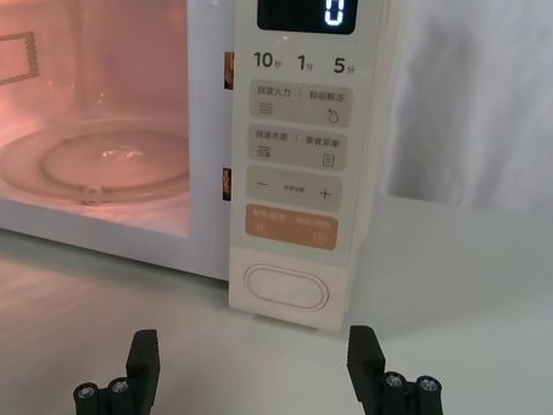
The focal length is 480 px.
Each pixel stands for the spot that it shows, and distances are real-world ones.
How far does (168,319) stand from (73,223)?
0.125 m

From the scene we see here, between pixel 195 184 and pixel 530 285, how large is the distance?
0.304 metres

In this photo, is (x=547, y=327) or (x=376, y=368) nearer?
(x=376, y=368)

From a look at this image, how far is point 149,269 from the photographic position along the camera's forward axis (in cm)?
40.5

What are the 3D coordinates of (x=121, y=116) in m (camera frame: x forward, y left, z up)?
(0.636, 0.213, 0.125)

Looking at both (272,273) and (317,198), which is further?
(272,273)

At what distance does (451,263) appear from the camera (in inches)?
17.88

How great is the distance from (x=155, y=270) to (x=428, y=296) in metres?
0.227

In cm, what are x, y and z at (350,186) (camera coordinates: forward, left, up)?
(28.8, -4.3, 1.2)

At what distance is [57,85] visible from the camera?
0.609 meters

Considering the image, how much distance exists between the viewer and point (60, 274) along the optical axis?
15.37 inches

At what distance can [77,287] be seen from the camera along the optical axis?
37.7cm

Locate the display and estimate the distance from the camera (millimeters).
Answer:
(307,9), 251 millimeters

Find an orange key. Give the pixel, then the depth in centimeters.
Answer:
(292, 228), 30.9 centimeters

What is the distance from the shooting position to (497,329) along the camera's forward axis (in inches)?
14.89

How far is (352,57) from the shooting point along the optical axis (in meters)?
0.257

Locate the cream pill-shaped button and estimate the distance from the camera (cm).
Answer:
[288, 286], 33.0 cm

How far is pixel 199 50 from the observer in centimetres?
27.6

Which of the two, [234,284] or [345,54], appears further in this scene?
[234,284]

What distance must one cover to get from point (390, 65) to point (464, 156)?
14.23 inches
